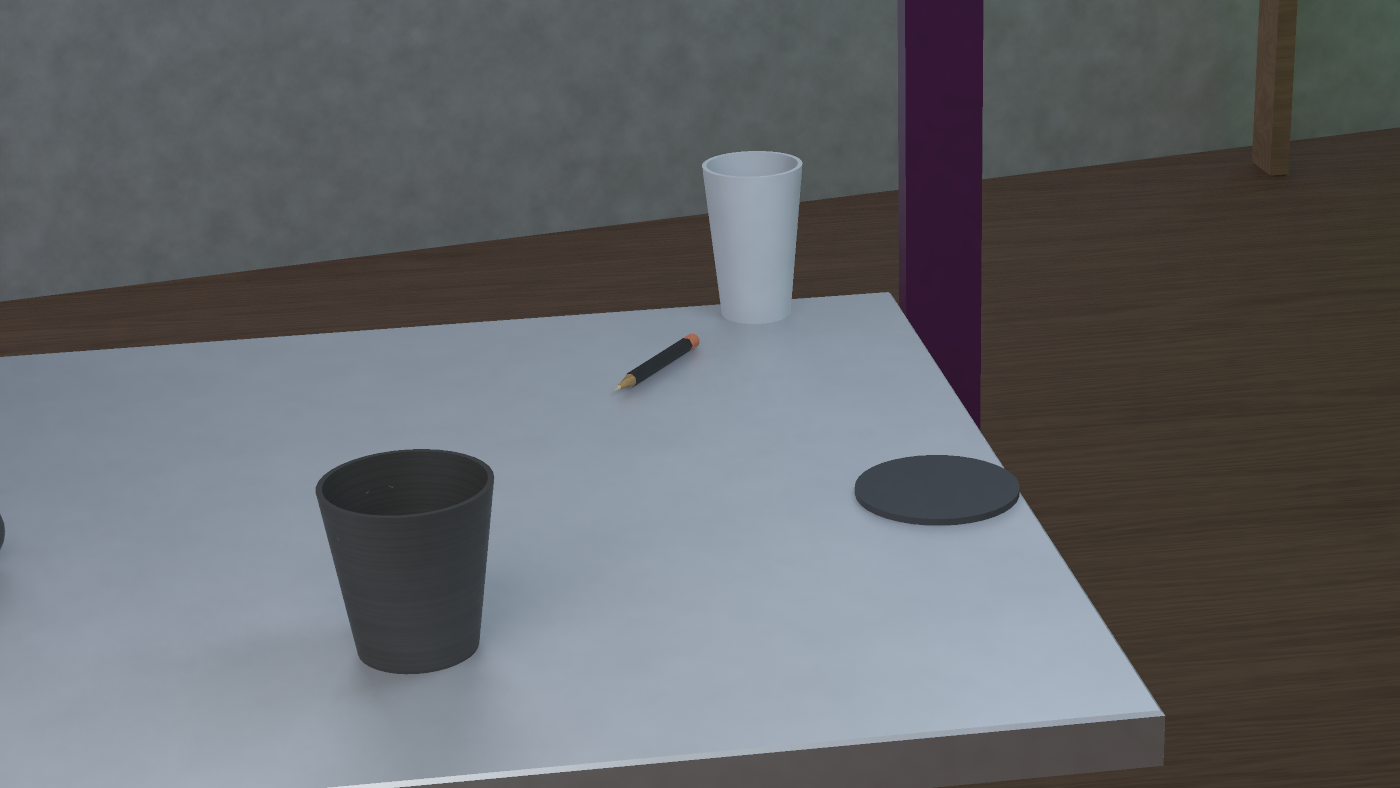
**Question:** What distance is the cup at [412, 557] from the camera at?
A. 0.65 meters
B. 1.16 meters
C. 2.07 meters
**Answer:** B

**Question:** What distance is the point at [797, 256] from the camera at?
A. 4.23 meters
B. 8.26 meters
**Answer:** A

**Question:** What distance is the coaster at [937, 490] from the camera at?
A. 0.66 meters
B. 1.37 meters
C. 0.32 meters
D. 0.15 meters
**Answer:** B

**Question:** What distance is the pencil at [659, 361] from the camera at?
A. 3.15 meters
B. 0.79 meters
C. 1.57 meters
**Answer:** C

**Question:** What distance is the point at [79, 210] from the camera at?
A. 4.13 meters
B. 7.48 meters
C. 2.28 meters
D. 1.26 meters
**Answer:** A

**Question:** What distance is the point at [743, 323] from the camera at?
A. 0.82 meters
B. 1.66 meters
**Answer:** B

